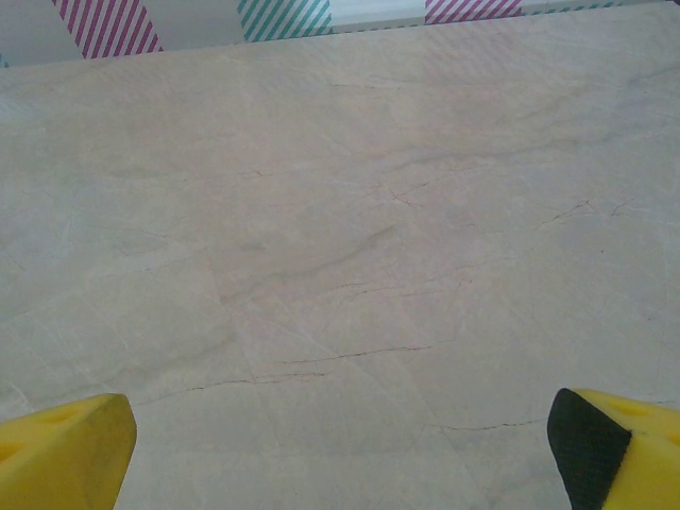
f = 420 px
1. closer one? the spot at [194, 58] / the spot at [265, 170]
spot at [265, 170]
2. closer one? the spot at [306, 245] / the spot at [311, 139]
spot at [306, 245]
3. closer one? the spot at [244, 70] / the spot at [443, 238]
spot at [443, 238]
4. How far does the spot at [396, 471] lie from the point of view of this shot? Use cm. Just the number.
14.6
